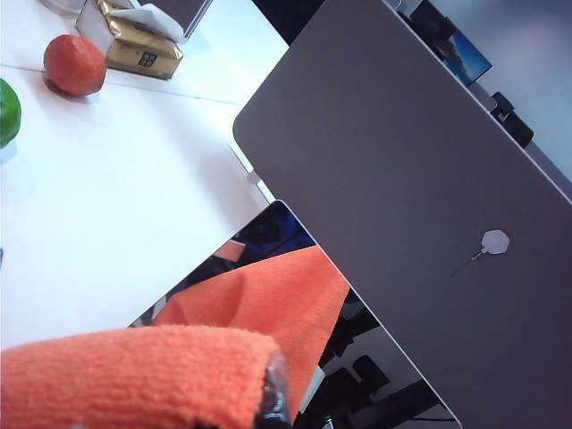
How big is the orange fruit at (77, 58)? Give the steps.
Physical span ≈ 7.0 cm
Edges: (62, 89), (87, 40)
Span in pixels = √((87 - 62)² + (89 - 40)²) = 55 px
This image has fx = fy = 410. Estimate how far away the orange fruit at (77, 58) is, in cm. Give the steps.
Distance from the camera = focal length · physical span / span in pixels = 410 · 7.0 / 55 = 52.2 cm
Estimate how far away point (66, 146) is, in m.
0.493
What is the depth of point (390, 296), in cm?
60.4
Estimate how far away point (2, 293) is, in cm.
34.3
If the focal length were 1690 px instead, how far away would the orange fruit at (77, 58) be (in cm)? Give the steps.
Distance from the camera = focal length · physical span / span in pixels = 1690 · 7.0 / 55 = 215.1 cm
